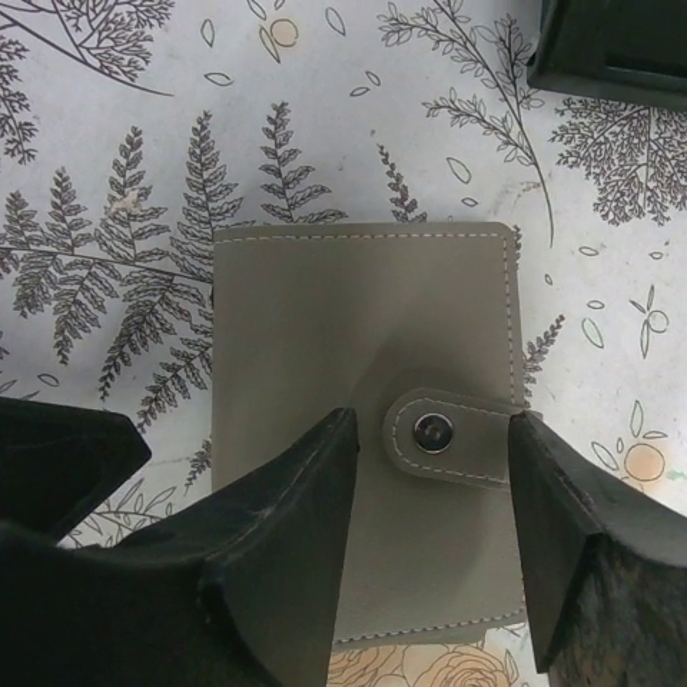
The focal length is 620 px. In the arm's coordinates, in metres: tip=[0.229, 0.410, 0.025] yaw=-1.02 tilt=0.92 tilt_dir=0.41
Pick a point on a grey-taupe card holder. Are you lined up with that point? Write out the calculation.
Grey-taupe card holder: at (368, 308)
Going straight down, the gripper lands at: (431, 426)
Offset right in the image ≈ -0.015 m
Offset up in the image ≈ 0.028 m
Image right, in the arm's axes = (cos(yaw), sin(yaw)) = (cos(-1.02), sin(-1.02)) = (0.523, -0.852)
Image up, in the arm's axes = (-sin(yaw), cos(yaw)) = (0.852, 0.523)
Move = offset right × image right + offset up × image up = -0.015 × (0.523, -0.852) + 0.028 × (0.852, 0.523) = (0.016, 0.027) m
Target = tip + move = (0.229, 0.410) + (0.016, 0.027) = (0.245, 0.437) m
Distance to move = √(0.016² + 0.027²) = 0.031 m
Lined up (within 0.02 m)? 0.031 ≥ 0.02, so no
